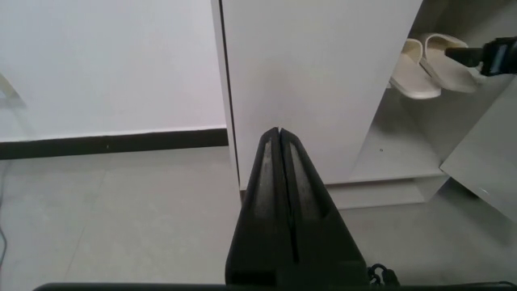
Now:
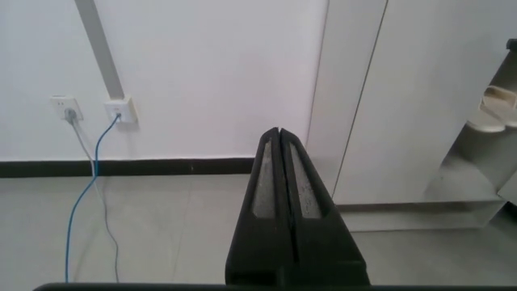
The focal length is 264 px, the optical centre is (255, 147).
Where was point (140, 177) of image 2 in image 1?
[47, 158]
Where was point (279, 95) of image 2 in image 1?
[179, 55]
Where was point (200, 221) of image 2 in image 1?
[106, 209]
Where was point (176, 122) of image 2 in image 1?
[64, 94]
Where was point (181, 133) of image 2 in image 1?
[75, 107]
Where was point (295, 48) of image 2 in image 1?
out of view
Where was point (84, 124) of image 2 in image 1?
out of view
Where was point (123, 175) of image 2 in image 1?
[26, 156]
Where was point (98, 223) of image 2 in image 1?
out of view
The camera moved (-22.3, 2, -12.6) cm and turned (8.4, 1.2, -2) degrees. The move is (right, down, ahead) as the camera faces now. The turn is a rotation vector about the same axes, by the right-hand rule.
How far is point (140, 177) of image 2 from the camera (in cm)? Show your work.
Match in image 1: (47, 158)
Lens distortion: small
Without the rotation = (47, 158) rotated by (-8.4, -1.2, 2) degrees = (34, 190)
Shift in x = 34 − 140 = -106 px
Pixels from centre = 34 − 255 = -221 px
Depth = (focal length × move right − pixels from centre × move ahead) ÷ shift = (264 × (-22.3) − (-221) × (-12.6)) ÷ (-106) = (-5887.2 − 2784.6) ÷ (-106) = -8671.8 ÷ (-106) = 81.8 cm
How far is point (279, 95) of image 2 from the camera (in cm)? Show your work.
Match in image 1: (179, 55)
Lens distortion: small
Without the rotation = (179, 55) rotated by (-8.4, -1.2, 2) degrees = (179, 94)
Shift in x = 179 − 279 = -100 px
Pixels from centre = 179 − 255 = -76 px
Depth = (focal length × move right − pixels from centre × move ahead) ÷ shift = (264 × (-22.3) − (-76) × (-12.6)) ÷ (-100) = (-5887.2 − 957.6) ÷ (-100) = -6844.8 ÷ (-100) = 68.4 cm
